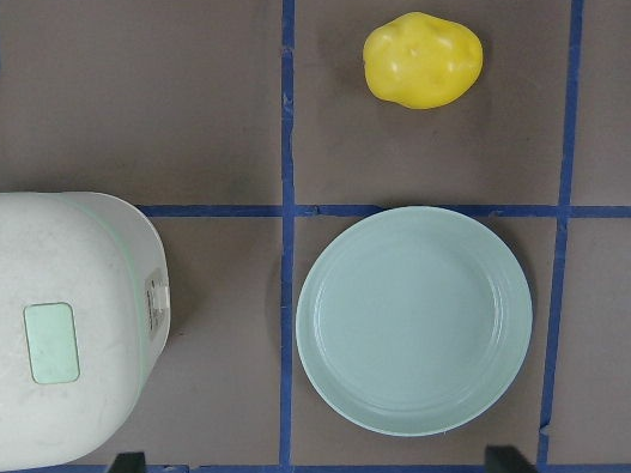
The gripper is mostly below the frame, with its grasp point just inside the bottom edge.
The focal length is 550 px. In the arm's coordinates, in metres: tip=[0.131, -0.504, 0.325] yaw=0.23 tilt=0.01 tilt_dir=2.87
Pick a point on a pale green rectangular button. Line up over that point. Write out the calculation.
Pale green rectangular button: at (50, 334)
Where the gripper would land: (287, 291)
Gap right in the picture ≈ -0.134 m
Gap up in the picture ≈ 0.006 m, ignoring height (the point only appears below the landing spot because of the viewpoint)
Picture right, in the arm's axes = (cos(yaw), sin(yaw)) = (cos(0.23), sin(0.23)) = (0.974, 0.228)
Picture up, in the arm's axes = (-sin(yaw), cos(yaw)) = (-0.228, 0.974)
Move = gap right × picture right + gap up × picture up = -0.134 × (0.974, 0.228) + 0.006 × (-0.228, 0.974) = (-0.132, -0.025) m
Goal = tip + move = (0.131, -0.504) + (-0.132, -0.025) = (-0.001, -0.529) m
Distance to move = √((-0.132)² + (-0.025)²) = 0.134 m
Lined up to begin with (within 0.02 m)? 0.134 ≥ 0.02, so no
